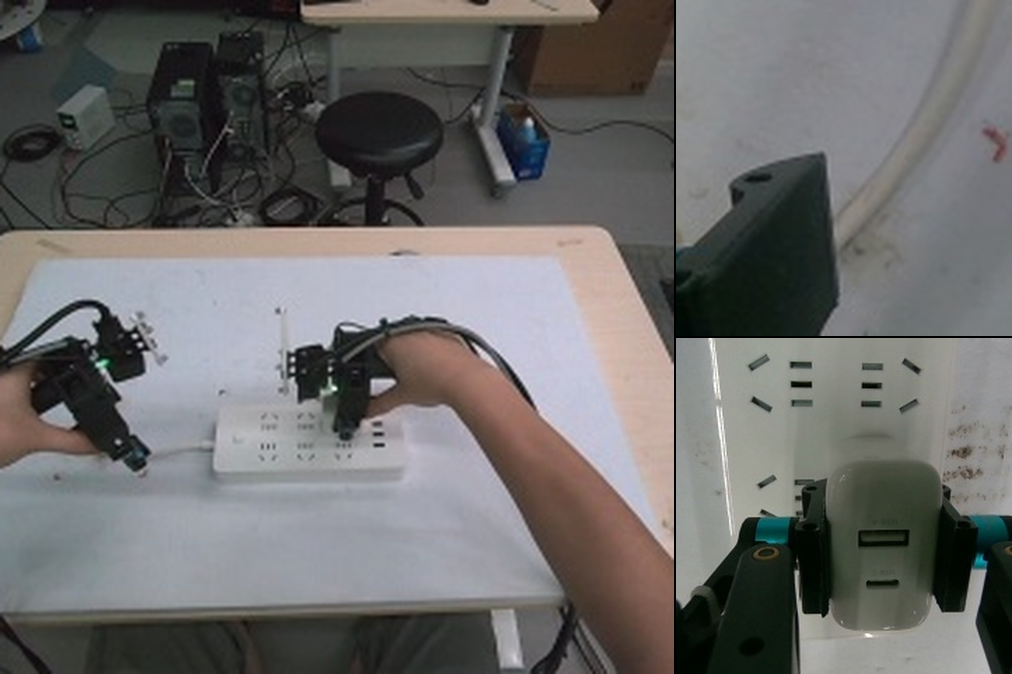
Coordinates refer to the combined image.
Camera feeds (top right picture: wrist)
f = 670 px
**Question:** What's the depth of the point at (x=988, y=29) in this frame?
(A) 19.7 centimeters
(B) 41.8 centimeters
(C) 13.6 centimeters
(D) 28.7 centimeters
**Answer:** A

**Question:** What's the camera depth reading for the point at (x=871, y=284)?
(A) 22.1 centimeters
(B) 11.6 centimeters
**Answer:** A

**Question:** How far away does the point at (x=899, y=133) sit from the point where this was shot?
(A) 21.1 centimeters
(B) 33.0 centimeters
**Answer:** A

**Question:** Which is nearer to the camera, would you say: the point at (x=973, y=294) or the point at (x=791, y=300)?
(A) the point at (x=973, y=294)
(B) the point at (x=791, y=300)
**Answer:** B

